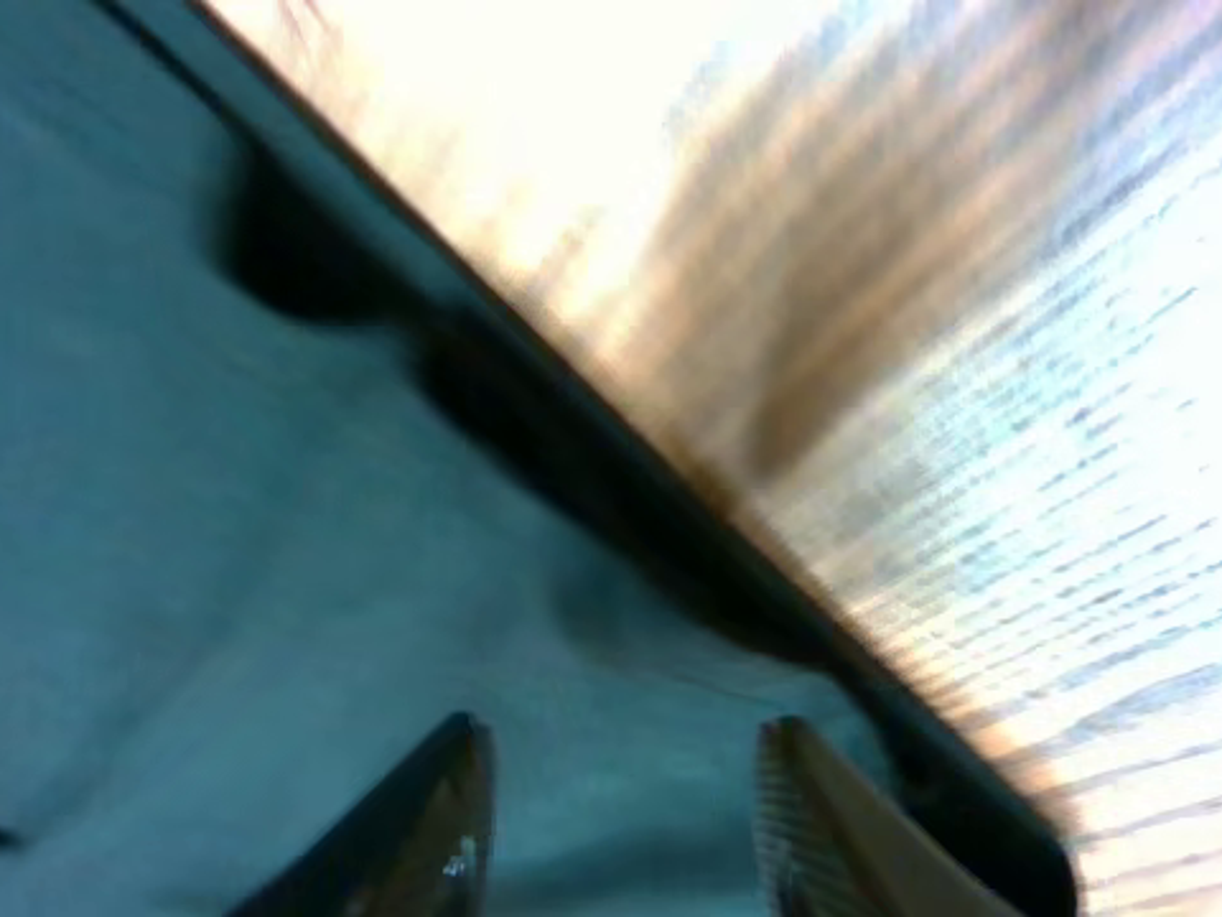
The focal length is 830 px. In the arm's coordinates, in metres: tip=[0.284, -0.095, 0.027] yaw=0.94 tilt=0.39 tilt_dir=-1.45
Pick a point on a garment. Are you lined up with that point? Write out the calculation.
Garment: at (184, 564)
Going straight down, the gripper lands at: (691, 546)
Offset right in the picture ≈ -0.102 m
Offset up in the picture ≈ -0.036 m
Picture right, in the arm's axes = (cos(yaw), sin(yaw)) = (cos(0.94), sin(0.94)) = (0.590, 0.808)
Picture up, in the arm's axes = (-sin(yaw), cos(yaw)) = (-0.808, 0.590)
Move = offset right · picture right + offset up · picture up = -0.102 · (0.590, 0.808) + (-0.036) · (-0.808, 0.590) = (-0.031, -0.104) m
Target = tip + move = (0.284, -0.095) + (-0.031, -0.104) = (0.253, -0.199) m
Distance to move = √((-0.031)² + (-0.104)²) = 0.109 m
Lined up (within 0.02 m)? 0.109 ≥ 0.02, so no
